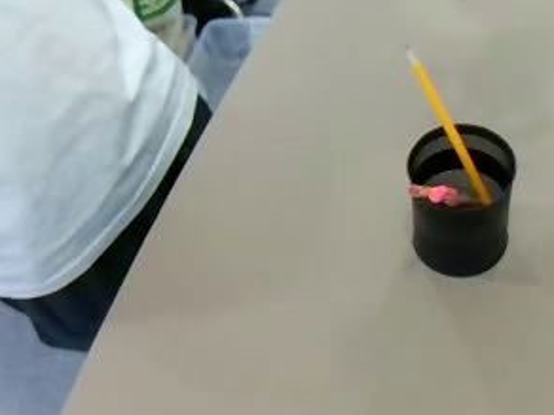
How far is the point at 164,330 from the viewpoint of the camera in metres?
0.59

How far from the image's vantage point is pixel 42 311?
2.736 feet

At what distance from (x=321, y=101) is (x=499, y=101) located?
0.594 ft

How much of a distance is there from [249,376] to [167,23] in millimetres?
1620

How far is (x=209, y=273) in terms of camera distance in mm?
616

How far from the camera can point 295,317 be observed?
572 millimetres

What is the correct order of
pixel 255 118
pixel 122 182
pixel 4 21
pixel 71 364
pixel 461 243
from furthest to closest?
pixel 71 364 → pixel 122 182 → pixel 255 118 → pixel 4 21 → pixel 461 243

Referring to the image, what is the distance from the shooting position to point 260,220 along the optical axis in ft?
2.09

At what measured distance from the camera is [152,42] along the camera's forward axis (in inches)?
32.92

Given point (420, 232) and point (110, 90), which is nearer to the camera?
point (420, 232)

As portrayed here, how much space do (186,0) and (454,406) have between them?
201.0 cm

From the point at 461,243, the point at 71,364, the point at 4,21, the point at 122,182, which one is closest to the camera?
the point at 461,243

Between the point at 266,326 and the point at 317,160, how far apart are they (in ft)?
0.59

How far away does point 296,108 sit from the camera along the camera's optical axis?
0.71 metres

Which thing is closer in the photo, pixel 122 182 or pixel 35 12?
pixel 35 12

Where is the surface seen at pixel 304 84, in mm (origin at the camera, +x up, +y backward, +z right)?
(132, -730, 27)

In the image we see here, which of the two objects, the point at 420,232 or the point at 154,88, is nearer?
the point at 420,232

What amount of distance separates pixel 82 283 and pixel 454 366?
1.574 ft

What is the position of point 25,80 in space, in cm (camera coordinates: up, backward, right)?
(13.1, -65.1, -25.0)

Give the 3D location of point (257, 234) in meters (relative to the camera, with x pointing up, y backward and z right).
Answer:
(-0.024, -0.630, -0.018)

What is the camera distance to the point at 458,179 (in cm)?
53.9

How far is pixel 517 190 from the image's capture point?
0.60m

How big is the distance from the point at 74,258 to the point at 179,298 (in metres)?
0.22
